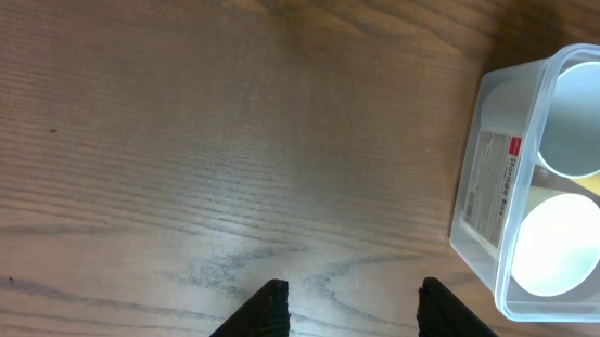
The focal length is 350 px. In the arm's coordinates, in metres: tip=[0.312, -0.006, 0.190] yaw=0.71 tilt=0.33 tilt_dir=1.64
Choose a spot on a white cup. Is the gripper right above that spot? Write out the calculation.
White cup: pixel (561, 242)
Where the gripper would land: (295, 166)
Offset right in the image ≈ 0.180 m
Offset up in the image ≈ -0.044 m
Image right, in the arm's axes = (cos(yaw), sin(yaw)) = (cos(0.71), sin(0.71)) = (0.758, 0.652)
Image up, in the arm's axes = (-sin(yaw), cos(yaw)) = (-0.652, 0.758)
Move = offset right · image right + offset up · image up = 0.180 · (0.758, 0.652) + (-0.044) · (-0.652, 0.758) = (0.165, 0.084) m
Target = tip + move = (0.312, -0.006) + (0.165, 0.084) = (0.477, 0.078) m
Distance to move = √(0.165² + 0.084²) = 0.185 m
Lined up (within 0.02 m)? 0.185 ≥ 0.02, so no
